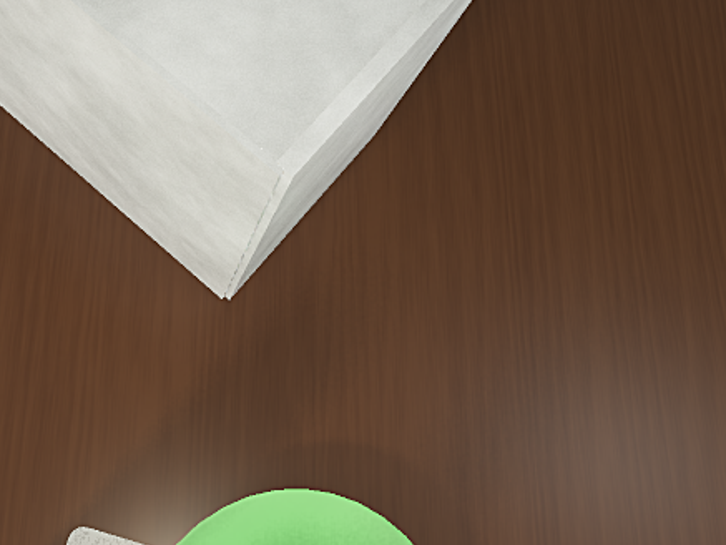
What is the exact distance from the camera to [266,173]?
294 mm

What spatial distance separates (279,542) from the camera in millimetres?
533

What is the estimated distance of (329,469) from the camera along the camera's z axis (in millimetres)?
564

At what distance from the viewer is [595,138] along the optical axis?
700 millimetres

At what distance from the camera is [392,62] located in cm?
31.3

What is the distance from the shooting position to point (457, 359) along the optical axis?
0.613 meters

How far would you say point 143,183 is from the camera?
440 millimetres

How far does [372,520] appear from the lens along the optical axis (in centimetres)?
54.4
